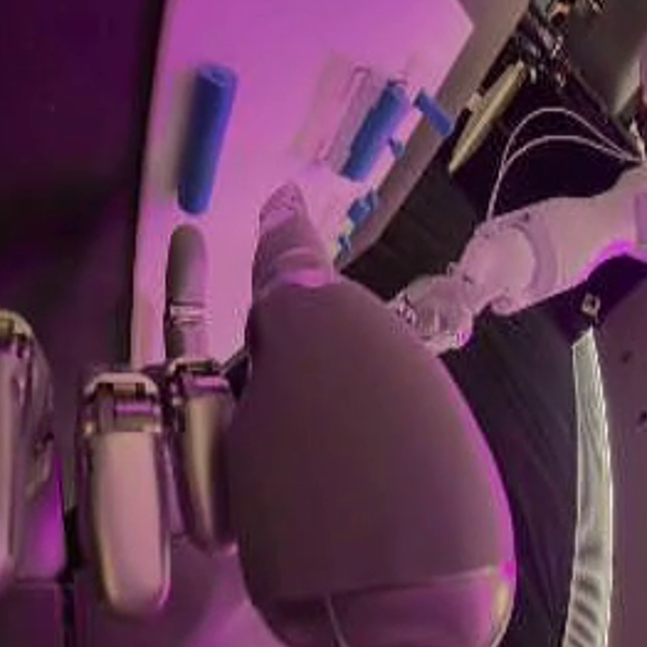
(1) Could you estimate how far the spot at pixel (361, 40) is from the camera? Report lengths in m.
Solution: 0.171 metres.
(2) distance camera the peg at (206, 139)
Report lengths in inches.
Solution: 4.0 inches.
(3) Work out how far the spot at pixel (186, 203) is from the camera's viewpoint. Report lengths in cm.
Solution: 11.9 centimetres.
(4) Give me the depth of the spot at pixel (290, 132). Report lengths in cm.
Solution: 17.6 centimetres.
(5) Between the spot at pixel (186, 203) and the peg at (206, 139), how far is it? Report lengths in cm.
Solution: 2.5 centimetres.
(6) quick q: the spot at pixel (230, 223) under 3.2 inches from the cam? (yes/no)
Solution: No.
